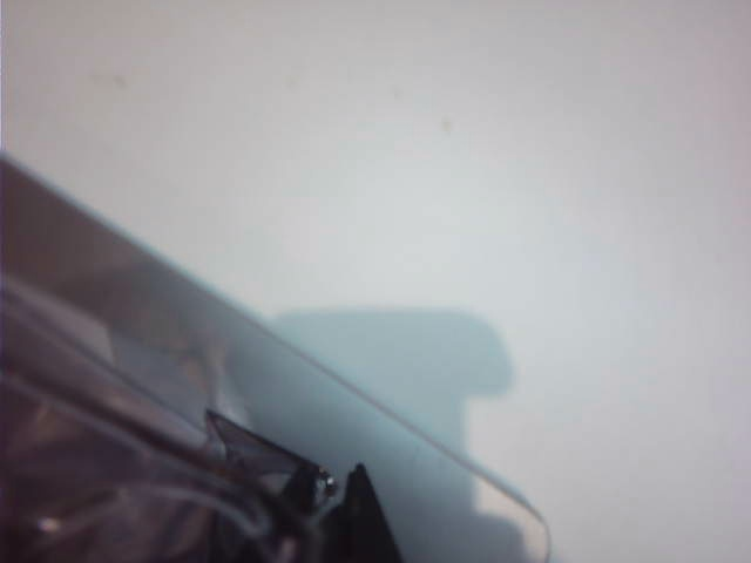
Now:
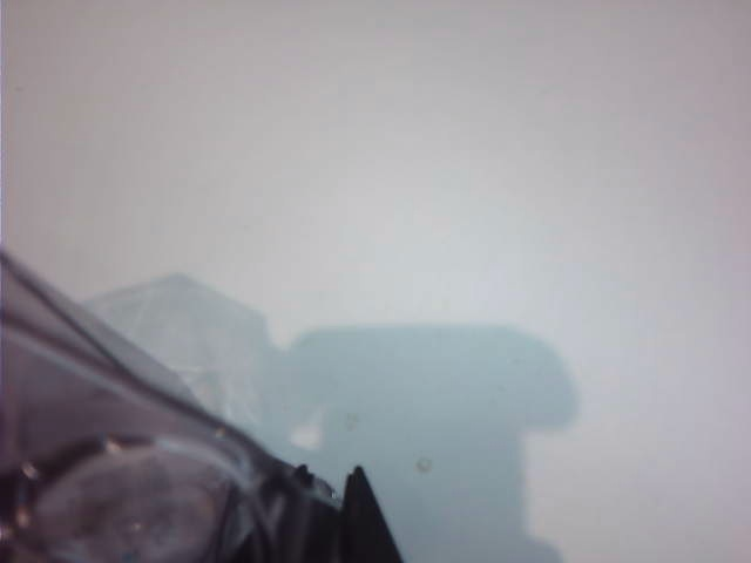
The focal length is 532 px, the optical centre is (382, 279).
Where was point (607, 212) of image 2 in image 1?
out of view
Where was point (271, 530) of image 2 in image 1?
on the gripper
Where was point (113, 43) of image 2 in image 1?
out of view
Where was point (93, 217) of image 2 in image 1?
out of view
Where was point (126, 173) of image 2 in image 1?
out of view
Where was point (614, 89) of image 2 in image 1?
out of view
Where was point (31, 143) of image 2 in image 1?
out of view
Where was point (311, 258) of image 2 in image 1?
out of view
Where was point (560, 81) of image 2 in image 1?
out of view
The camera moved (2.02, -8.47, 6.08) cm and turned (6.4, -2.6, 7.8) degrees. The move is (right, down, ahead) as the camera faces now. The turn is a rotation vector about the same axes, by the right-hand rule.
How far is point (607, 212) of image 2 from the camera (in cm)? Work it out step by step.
Same point in image 1: out of view, so can't triangulate
Depth by eye: about 16.3 cm
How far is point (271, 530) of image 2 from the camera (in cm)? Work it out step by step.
Same point in image 1: it moves with the camera, so can't triangulate
Depth by eye: about 8.0 cm
